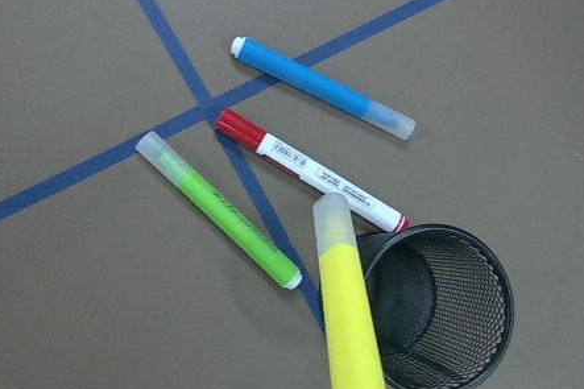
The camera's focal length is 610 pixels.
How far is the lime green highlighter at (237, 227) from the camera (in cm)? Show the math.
Physical size ≈ 13.3 cm
Endpoints: (142, 137), (297, 284)
Apparent size = √((297 − 142)² + (284 − 137)²) = 214 px
Depth = focal length × physical size ÷ apparent size = 610 × 13.3 ÷ 214 = 37.9 cm
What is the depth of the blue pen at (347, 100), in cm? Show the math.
Physical size ≈ 13.4 cm
Endpoints: (232, 43), (411, 132)
Apparent size = √((411 − 232)² + (132 − 43)²) = 200 px
Depth = focal length × physical size ÷ apparent size = 610 × 13.4 ÷ 200 = 40.9 cm
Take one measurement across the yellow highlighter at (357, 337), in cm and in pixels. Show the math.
Physical size ≈ 1.4 cm
Endpoints: (327, 344), (374, 334)
Apparent size = √((374 − 327)² + (344 − 334)²) = 48 px
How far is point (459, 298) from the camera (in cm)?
37.6
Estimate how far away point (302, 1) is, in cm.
42.3
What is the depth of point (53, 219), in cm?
36.9
